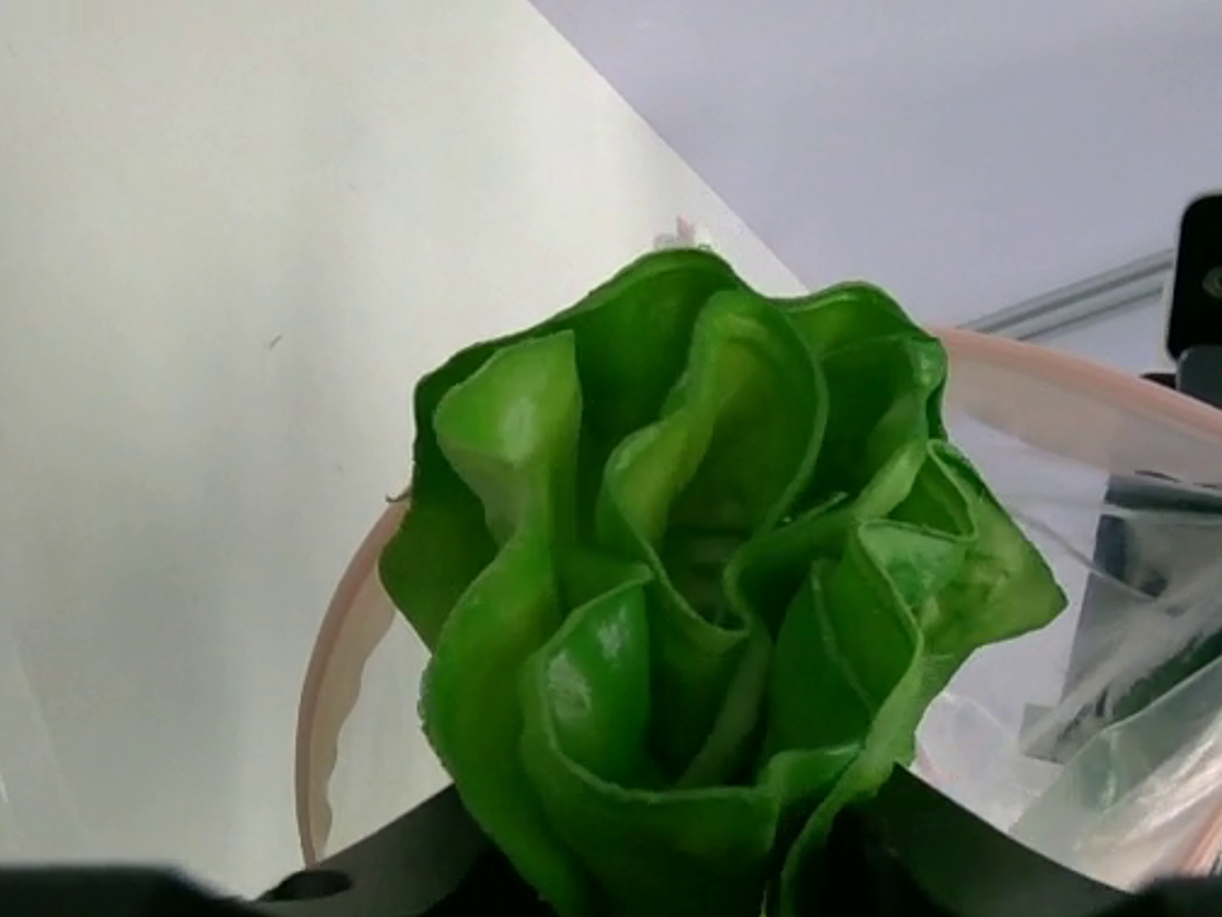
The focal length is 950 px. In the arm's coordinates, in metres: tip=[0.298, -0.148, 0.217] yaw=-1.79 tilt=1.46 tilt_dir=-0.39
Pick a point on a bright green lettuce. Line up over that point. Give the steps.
Bright green lettuce: pixel (699, 554)
Where the gripper would land: (699, 711)
Error right in the picture: about -0.041 m
Error up in the picture: about 0.000 m
Picture right, in the arm's axes = (cos(yaw), sin(yaw)) = (cos(-1.79), sin(-1.79)) = (-0.217, -0.976)
Picture up, in the arm's axes = (-sin(yaw), cos(yaw)) = (0.976, -0.217)
Move = error right * picture right + error up * picture up = -0.041 * (-0.217, -0.976) + 0.000 * (0.976, -0.217) = (0.009, 0.040) m
Goal = tip + move = (0.298, -0.148) + (0.009, 0.040) = (0.307, -0.108) m
Length of the move = sqrt(0.009^2 + 0.040^2) = 0.041 m
Lined up to begin with (within 0.02 m)? 0.041 >= 0.02, so no
